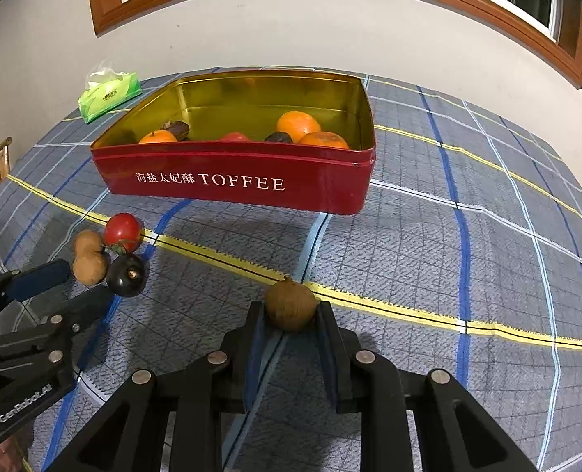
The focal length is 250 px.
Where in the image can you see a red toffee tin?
(241,180)

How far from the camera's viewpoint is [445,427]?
42 millimetres

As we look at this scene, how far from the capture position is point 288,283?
11.8cm

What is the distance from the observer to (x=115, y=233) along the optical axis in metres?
0.14

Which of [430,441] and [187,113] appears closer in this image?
[430,441]

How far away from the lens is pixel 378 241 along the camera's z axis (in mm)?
157

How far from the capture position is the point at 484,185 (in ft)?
0.66

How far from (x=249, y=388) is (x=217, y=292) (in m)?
0.07

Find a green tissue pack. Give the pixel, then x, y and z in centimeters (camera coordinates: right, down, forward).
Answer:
[108,96], at (-35.4, -27.6, 34.0)

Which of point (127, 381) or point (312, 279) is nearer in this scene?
point (127, 381)

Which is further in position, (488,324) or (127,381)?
(488,324)

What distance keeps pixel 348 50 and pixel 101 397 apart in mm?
702

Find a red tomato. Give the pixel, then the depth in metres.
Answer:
(123, 232), 0.138 metres

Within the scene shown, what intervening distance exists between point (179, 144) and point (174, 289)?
9.2 centimetres

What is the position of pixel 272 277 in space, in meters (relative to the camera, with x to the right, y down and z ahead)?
(-0.010, 0.023, 0.140)

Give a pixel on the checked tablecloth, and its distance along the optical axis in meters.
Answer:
[476,254], 0.149 meters

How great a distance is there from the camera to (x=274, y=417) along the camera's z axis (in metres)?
0.09

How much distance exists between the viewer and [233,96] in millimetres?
280

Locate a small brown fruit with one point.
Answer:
[291,303]

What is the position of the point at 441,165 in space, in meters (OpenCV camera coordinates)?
(0.153, -0.074, 0.218)

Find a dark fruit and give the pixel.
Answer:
[127, 275]

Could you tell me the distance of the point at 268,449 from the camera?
85mm

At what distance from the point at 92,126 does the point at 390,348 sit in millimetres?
538
